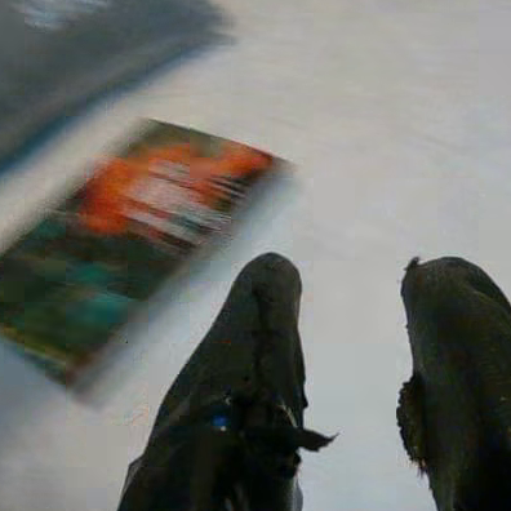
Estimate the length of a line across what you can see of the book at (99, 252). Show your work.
Physical size ~ 20.5 cm
Edge pixels: (9, 341), (217, 136)
Size in the image = sqrt((217 - 9)**2 + (341 - 136)**2) = 292 px
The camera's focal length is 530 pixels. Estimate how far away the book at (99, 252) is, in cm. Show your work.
Depth = focal length * physical size / size in the image = 530 * 20.5 / 292 = 37.2 cm
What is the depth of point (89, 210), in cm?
39.2
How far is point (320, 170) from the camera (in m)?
0.41
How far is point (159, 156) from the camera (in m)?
0.42
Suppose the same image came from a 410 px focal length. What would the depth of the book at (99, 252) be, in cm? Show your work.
Depth = focal length * physical size / size in the image = 410 * 20.5 / 292 = 28.8 cm
